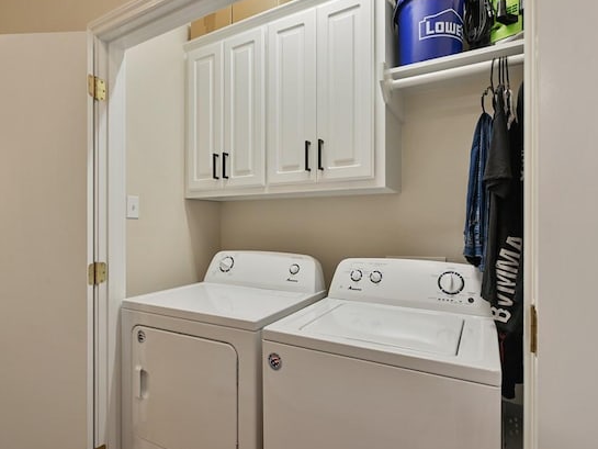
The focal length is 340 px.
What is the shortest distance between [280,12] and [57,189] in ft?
4.66

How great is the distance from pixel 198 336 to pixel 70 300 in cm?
62

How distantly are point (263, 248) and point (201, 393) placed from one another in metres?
1.07

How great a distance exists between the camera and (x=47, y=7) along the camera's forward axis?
1.97 metres

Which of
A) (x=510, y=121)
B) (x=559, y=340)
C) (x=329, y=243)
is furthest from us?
(x=329, y=243)

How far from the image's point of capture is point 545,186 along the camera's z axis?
1.66 ft

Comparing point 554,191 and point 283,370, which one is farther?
point 283,370

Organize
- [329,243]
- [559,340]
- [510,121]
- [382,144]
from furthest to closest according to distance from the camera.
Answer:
[329,243] > [382,144] > [510,121] > [559,340]

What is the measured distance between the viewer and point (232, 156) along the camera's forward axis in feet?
6.61

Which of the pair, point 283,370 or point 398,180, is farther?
point 398,180

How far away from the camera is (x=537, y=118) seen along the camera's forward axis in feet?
1.76

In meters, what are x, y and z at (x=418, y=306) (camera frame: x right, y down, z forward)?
(0.52, 0.36, 1.50)

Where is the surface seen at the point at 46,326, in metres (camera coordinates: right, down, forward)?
(-1.12, 0.45, 1.51)

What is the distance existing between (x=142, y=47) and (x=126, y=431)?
6.30 ft

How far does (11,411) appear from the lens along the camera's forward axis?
60.6 inches

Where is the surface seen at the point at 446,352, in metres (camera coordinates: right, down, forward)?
(0.43, 0.38, 1.01)

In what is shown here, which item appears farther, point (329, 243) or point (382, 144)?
point (329, 243)

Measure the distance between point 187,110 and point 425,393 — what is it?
6.46 ft

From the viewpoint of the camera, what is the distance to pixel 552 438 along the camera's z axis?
0.51m

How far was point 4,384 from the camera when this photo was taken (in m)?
1.54

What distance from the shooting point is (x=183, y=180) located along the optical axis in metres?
2.13

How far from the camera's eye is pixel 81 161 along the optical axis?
1469mm

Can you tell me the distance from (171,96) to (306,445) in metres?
1.91
